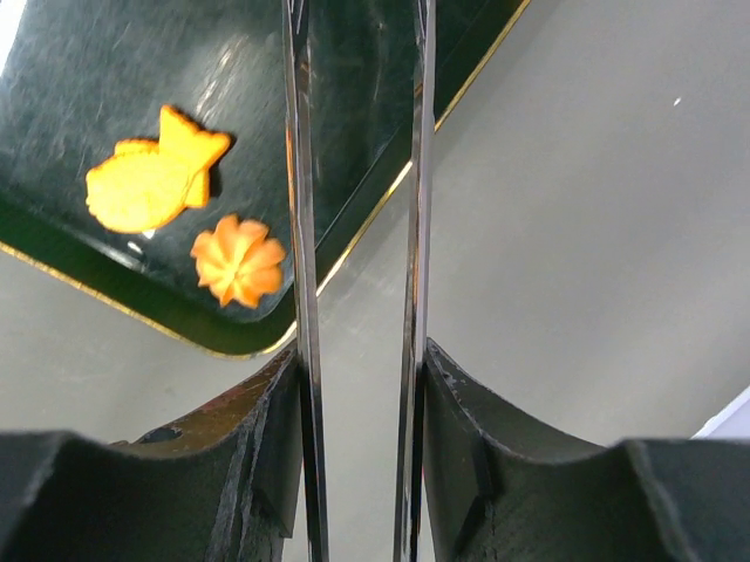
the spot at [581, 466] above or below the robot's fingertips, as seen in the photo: Below
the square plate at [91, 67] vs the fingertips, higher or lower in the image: Higher
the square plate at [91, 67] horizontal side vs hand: Left
